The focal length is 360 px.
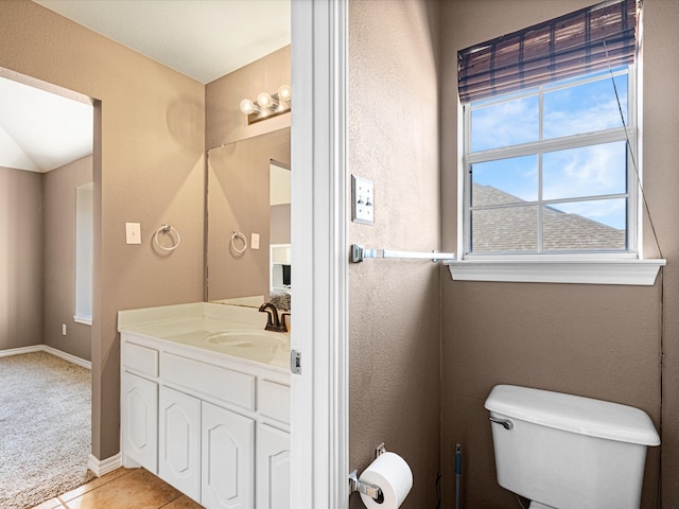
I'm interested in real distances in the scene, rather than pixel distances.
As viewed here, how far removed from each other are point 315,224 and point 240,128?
1.67 meters

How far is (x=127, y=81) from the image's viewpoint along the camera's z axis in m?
2.12

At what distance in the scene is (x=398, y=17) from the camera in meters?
1.29

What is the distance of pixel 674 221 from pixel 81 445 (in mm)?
3171

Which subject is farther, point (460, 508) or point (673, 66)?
point (460, 508)

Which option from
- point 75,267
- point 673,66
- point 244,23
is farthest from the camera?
point 75,267

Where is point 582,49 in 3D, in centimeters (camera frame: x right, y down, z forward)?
(89, -75, 133)

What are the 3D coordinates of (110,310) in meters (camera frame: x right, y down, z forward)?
(-1.29, 0.31, 2.05)

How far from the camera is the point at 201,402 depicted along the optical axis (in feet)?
5.28

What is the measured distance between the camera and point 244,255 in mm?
2299

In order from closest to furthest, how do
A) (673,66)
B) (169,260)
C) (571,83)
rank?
(673,66) < (571,83) < (169,260)

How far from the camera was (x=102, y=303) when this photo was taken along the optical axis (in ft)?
6.57

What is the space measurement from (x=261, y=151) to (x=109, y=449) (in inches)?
75.1

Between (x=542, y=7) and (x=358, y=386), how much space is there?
1.59 metres

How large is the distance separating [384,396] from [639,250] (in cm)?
102

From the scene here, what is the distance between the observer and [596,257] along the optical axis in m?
1.36

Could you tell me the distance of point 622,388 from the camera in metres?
1.27

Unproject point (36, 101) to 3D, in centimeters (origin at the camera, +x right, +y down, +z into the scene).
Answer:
(-251, -127, 301)

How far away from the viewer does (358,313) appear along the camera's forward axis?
1.04m

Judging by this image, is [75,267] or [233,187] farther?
[75,267]

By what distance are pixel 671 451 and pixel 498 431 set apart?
544 mm

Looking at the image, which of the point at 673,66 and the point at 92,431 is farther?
the point at 92,431

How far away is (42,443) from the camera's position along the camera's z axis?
2254 millimetres
